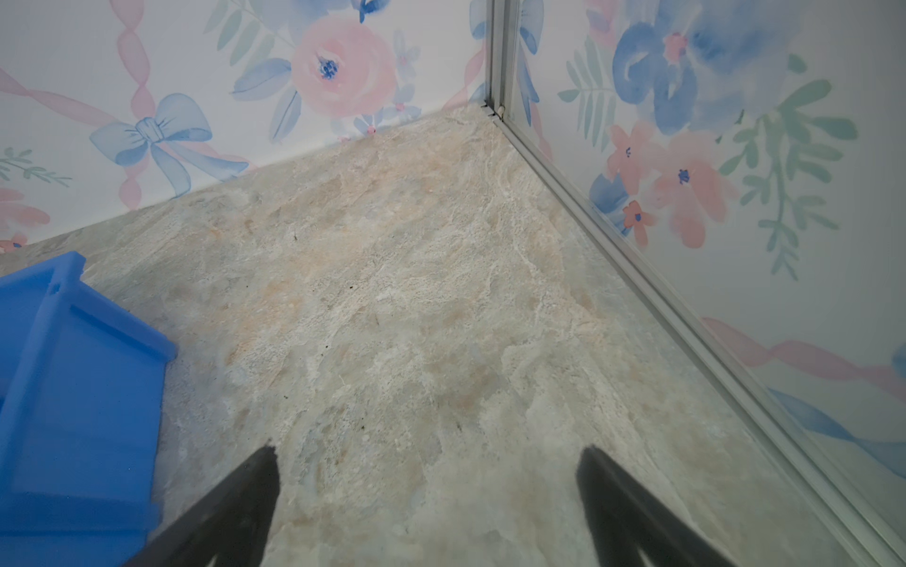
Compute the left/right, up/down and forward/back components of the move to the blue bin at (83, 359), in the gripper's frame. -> You'd move 25.4 centimeters left, 6.5 centimeters down and 12.6 centimeters forward.
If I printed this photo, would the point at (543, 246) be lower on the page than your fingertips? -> No.
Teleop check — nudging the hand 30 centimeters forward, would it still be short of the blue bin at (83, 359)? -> No.
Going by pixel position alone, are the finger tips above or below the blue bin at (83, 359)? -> In the camera image, the finger tips are below the blue bin at (83, 359).
